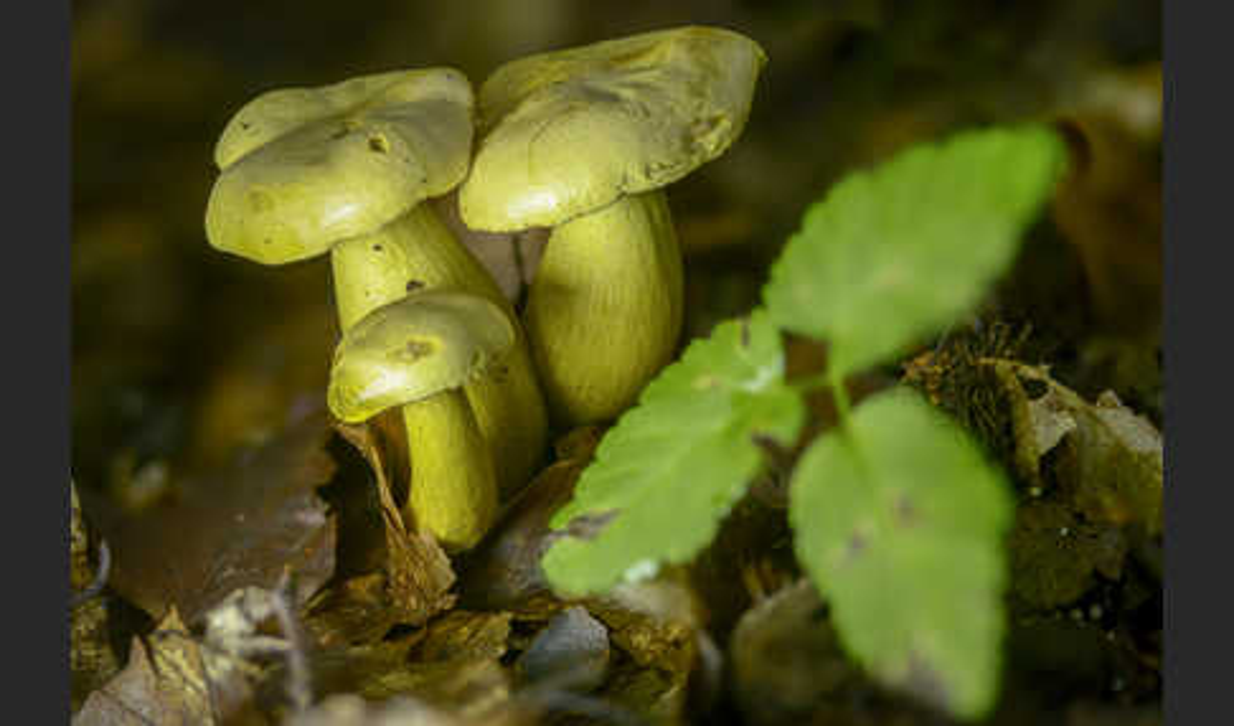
Judging from the image, the large mushroom cap at x=605, y=123 is about 5.6 cm long.
The distance between the lens and the mushroom cluster at x=511, y=181 is 29.7 cm.
The mushroom cluster at x=511, y=181 measures 9.6 cm across.
The range from the camera to the large mushroom cap at x=605, y=123 is 29.5 cm.
Measured from the camera, the mushroom stem at x=463, y=272 is 32.9 cm away.
